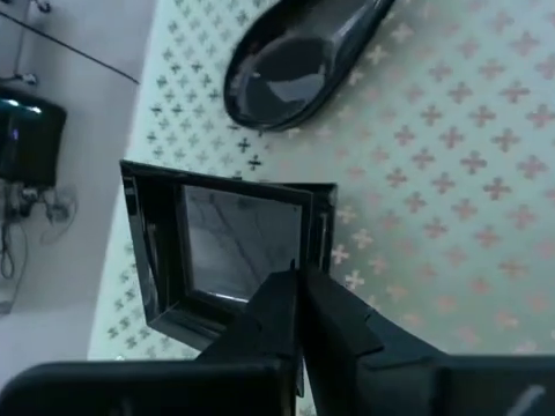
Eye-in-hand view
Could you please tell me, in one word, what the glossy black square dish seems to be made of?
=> Plastic
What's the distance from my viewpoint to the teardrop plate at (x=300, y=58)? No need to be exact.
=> 6 inches
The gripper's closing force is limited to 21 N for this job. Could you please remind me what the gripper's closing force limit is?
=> It is 21 N.
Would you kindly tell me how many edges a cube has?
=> A cube has 12 edges.
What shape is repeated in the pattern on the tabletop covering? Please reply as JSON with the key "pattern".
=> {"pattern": "crosses"}
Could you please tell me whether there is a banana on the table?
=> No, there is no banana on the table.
